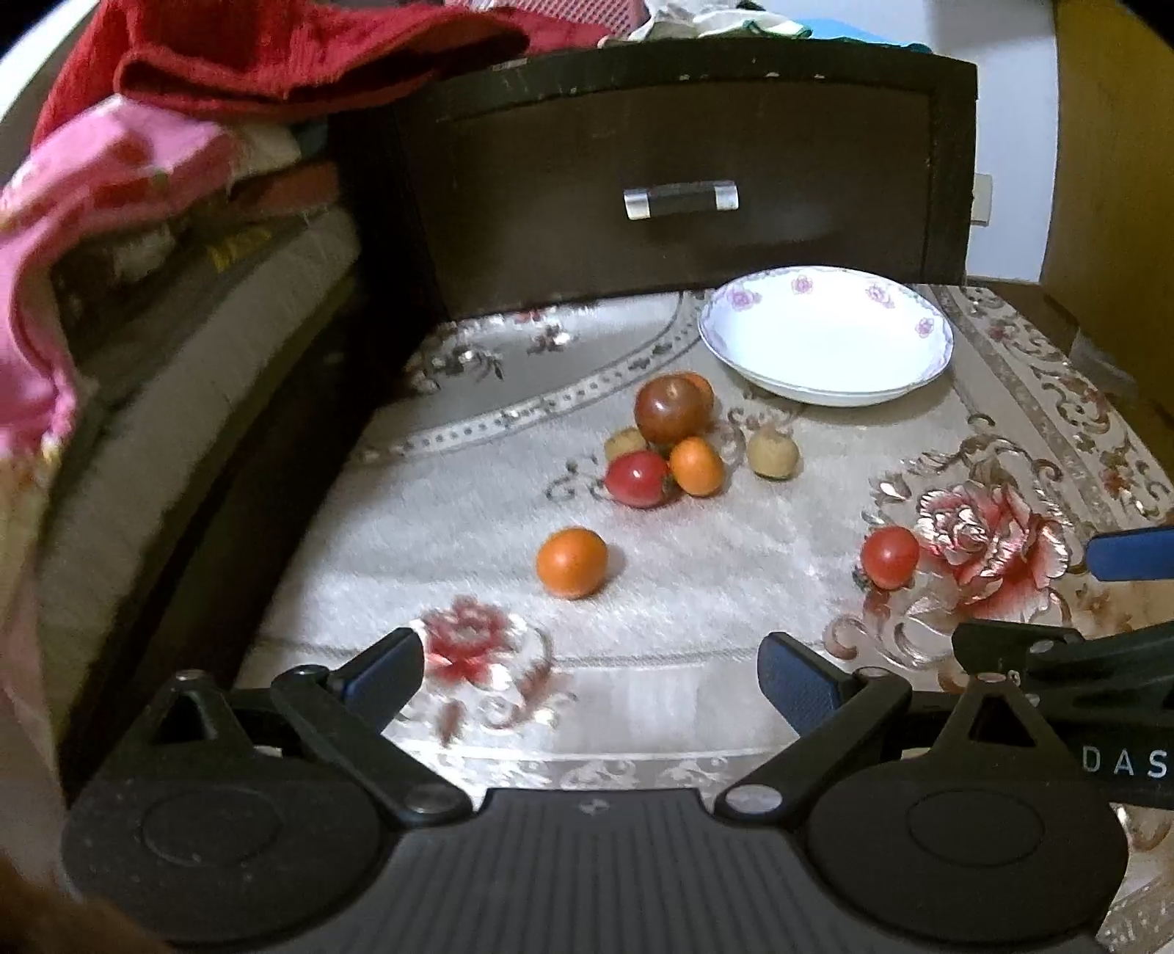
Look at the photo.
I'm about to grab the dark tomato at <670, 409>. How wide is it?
~4.1cm

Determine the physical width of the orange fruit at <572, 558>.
~3.2cm

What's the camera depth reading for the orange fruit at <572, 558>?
~24.1cm

